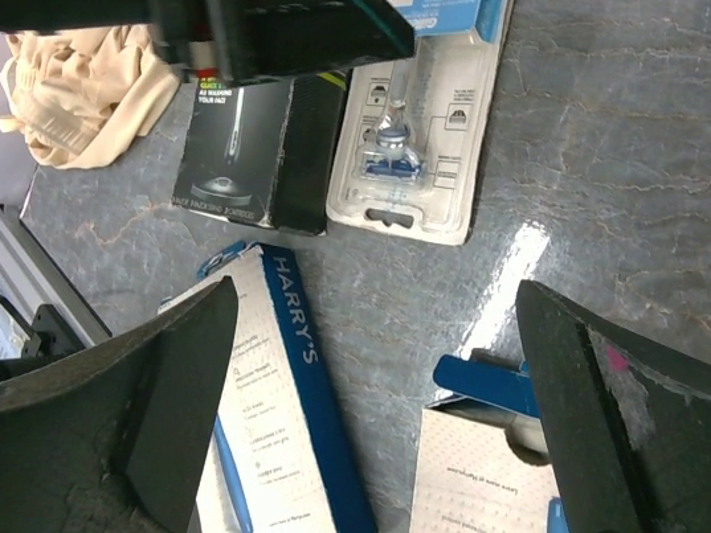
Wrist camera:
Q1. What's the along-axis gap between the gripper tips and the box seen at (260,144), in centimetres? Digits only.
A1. 16.4

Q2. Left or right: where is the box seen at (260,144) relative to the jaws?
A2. left

